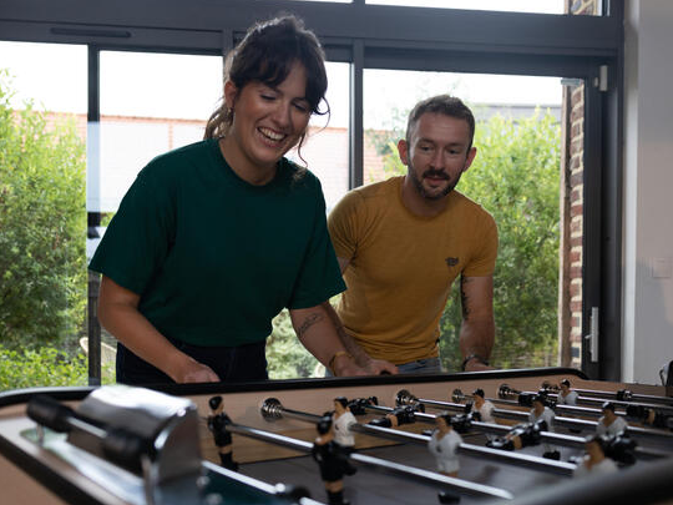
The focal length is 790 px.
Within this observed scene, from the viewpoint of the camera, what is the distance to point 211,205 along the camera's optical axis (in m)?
1.85

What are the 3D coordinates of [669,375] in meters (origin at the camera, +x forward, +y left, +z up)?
(1.94, -0.80, -0.30)

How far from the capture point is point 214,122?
201 cm

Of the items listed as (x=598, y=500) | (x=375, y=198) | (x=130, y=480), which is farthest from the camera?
(x=375, y=198)

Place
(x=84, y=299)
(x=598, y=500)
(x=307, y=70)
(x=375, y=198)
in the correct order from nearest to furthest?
(x=598, y=500)
(x=307, y=70)
(x=375, y=198)
(x=84, y=299)

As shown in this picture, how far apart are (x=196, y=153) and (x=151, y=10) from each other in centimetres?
171

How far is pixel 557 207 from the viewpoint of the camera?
3.90 m

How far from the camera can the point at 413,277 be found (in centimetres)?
258

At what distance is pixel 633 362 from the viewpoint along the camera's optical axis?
3.64 m

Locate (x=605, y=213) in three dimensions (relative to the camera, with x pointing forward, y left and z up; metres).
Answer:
(3.82, -1.28, 0.18)

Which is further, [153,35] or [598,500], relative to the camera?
[153,35]

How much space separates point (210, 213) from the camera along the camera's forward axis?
72.6 inches

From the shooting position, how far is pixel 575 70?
12.6 feet

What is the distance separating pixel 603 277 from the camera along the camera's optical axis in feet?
12.5

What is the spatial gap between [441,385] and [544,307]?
2.19 m

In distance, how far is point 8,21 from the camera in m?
3.22

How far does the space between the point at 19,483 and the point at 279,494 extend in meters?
0.38

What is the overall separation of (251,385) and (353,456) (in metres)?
0.47

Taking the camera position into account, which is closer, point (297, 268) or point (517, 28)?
point (297, 268)

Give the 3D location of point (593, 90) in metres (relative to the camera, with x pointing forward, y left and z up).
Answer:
(3.85, -1.23, 0.78)

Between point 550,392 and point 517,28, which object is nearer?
point 550,392

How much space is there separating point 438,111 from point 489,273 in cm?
62

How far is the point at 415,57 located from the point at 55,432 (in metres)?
3.02
